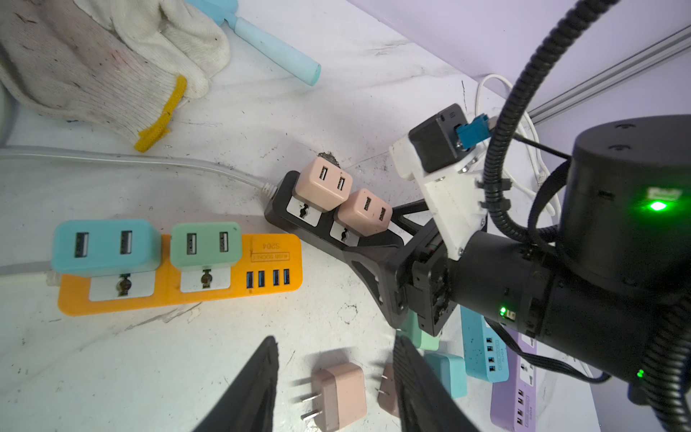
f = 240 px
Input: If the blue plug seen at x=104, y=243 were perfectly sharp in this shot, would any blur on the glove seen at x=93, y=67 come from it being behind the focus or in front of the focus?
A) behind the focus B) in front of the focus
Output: A)
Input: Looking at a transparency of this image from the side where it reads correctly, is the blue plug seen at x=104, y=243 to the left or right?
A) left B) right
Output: A)
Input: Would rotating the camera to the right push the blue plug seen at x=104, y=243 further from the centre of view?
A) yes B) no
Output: A)
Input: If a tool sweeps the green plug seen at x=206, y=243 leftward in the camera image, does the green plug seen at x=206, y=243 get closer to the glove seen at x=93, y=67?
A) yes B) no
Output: A)
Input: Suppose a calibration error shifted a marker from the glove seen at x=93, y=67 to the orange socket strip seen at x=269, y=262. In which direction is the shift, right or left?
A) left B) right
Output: B)
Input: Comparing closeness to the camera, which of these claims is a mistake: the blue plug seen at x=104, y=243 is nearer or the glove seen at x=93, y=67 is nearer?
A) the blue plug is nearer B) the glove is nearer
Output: B)
